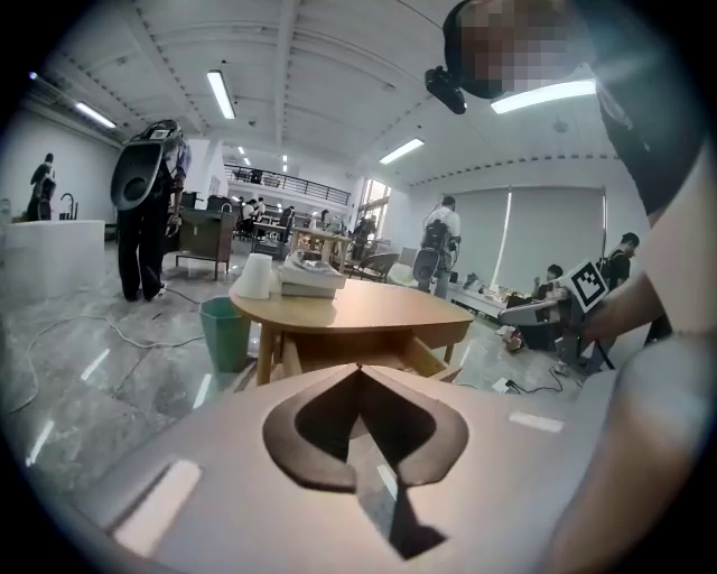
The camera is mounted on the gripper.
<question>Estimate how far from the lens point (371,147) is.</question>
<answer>~3.07 m</answer>
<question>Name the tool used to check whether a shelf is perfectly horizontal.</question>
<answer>A spirit level</answer>
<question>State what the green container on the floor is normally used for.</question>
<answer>Holding trash</answer>
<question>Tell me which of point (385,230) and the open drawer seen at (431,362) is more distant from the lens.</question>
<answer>point (385,230)</answer>
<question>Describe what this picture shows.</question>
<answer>A fisheye view from a gripper shows a bright, busy indoor workspace with a wooden table with an open drawer, a green bin beside it, and several people, some wearing equipment on their backs.</answer>
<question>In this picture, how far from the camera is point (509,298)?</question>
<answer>~2.27 m</answer>
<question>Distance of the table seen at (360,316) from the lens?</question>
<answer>~0.43 m</answer>
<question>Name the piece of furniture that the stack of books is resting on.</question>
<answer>A wooden table</answer>
